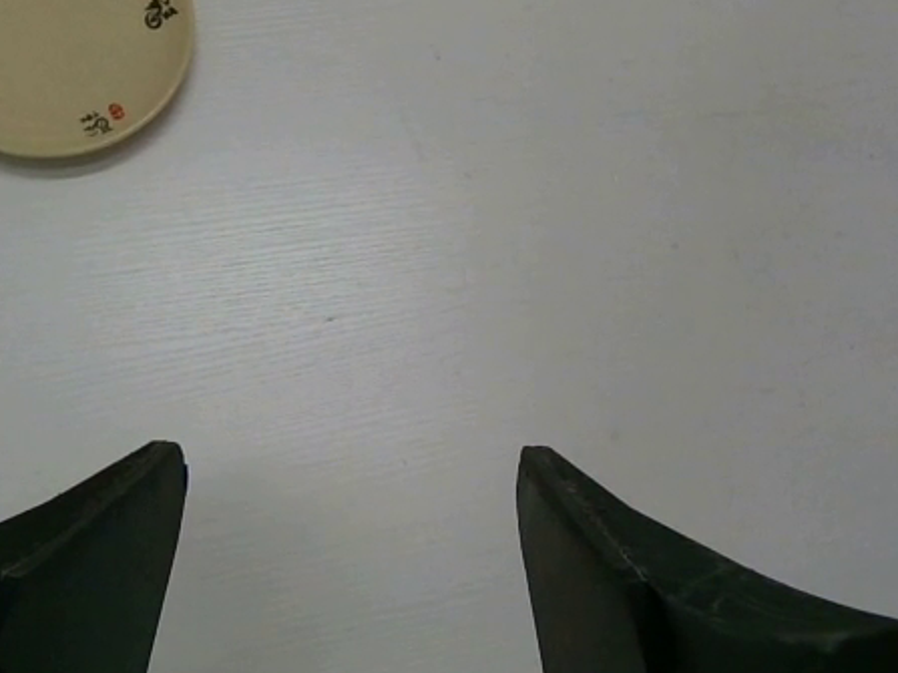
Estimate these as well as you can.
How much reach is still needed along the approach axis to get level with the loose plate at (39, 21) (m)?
0.320 m

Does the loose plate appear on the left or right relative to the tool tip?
Left

